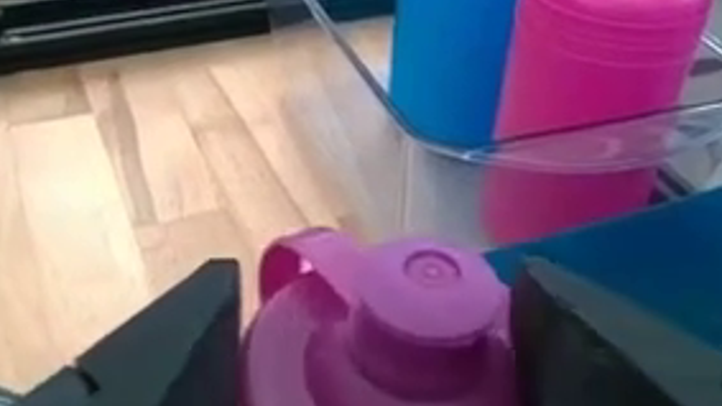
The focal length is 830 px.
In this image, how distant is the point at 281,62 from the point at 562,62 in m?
0.197

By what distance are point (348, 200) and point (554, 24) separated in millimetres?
144

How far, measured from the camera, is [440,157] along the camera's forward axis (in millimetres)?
297

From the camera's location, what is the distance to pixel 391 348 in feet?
0.324

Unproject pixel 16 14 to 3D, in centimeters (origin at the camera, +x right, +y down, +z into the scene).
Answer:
(-22.3, -12.2, 51.4)

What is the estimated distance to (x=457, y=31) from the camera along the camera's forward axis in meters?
0.402

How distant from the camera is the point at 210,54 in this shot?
525 millimetres

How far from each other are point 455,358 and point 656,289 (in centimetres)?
27.2

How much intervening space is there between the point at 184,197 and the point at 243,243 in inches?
1.77

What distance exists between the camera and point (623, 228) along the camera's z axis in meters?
0.321

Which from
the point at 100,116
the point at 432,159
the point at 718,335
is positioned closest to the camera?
the point at 432,159

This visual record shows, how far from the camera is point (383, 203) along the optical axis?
360 mm

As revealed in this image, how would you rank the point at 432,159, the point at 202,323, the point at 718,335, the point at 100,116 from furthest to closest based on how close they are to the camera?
1. the point at 100,116
2. the point at 718,335
3. the point at 432,159
4. the point at 202,323

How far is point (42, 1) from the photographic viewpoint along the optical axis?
523mm

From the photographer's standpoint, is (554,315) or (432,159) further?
(432,159)

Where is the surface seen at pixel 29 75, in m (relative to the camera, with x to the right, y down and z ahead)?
(-0.204, -0.078, 0.491)

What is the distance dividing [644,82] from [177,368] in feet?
0.931

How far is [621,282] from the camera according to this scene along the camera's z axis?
337 mm

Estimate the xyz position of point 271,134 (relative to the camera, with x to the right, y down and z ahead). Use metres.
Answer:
(-0.051, -0.039, 0.460)

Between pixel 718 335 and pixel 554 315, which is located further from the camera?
pixel 718 335

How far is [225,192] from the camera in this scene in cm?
41.7
